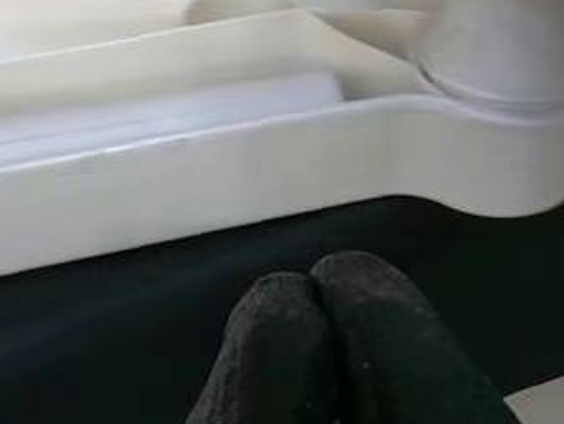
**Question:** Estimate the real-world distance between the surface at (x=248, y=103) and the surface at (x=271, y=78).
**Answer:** 0.016 metres

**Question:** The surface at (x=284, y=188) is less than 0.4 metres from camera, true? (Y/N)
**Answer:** Y

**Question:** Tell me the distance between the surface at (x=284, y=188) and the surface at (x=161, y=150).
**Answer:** 0.042 metres

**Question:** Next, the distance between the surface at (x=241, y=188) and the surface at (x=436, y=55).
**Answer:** 0.071 metres

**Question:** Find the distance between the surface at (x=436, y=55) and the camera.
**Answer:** 0.235 metres

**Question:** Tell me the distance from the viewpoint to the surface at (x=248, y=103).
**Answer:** 0.226 metres

